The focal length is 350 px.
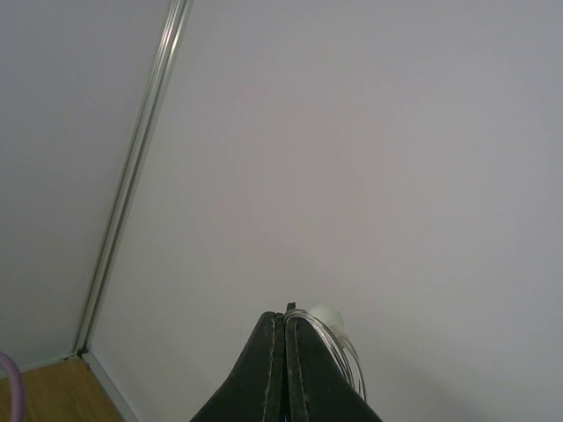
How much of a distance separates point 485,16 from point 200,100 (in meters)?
0.464

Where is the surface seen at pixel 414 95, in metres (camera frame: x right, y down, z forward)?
(0.160, -0.142, 0.415)

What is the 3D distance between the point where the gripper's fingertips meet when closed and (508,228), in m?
0.345

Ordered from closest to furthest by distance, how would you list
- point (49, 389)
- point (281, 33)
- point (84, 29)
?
point (281, 33)
point (84, 29)
point (49, 389)

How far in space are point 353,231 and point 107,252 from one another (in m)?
0.594

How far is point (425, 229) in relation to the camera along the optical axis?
39.7 centimetres

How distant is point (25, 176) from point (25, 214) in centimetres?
7.5

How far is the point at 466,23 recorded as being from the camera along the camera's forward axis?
1.268 feet

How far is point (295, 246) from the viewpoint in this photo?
502 mm

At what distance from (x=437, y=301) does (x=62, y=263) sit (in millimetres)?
730

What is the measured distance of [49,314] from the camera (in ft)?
2.468

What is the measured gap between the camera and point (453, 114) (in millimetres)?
388

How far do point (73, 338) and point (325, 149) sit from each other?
76.8cm

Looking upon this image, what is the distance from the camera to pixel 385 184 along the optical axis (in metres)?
0.429

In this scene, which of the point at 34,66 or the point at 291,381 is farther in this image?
the point at 34,66

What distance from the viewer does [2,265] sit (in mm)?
641

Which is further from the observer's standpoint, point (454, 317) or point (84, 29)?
point (84, 29)

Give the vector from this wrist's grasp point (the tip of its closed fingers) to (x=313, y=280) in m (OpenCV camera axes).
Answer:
(0.042, 0.061, 0.385)

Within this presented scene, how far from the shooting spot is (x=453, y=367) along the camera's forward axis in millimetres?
374

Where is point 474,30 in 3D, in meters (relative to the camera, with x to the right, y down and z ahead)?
(0.215, -0.204, 0.381)

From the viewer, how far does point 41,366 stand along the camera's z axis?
0.750m

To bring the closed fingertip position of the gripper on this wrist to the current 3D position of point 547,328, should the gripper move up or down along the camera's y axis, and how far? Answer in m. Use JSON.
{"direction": "down", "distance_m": 0.079}

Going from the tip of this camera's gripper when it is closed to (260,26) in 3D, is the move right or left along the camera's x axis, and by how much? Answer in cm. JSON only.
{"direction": "left", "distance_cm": 3.7}

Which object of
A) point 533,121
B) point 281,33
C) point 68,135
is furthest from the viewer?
point 68,135

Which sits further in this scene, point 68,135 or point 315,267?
point 68,135

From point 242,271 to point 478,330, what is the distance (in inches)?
13.32

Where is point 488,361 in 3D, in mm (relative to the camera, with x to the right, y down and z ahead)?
(214, 156, 354)
